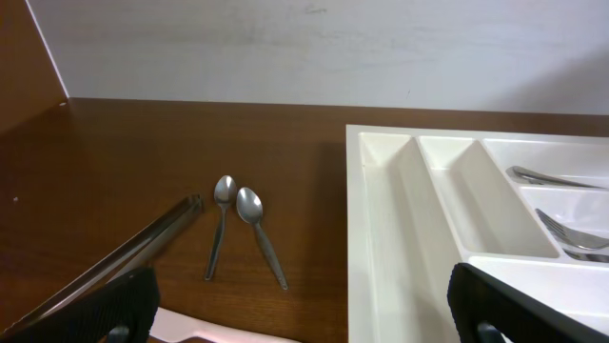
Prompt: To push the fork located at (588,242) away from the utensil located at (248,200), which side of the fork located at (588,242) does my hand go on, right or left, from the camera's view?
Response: left

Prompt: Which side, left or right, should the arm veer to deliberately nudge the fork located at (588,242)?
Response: right

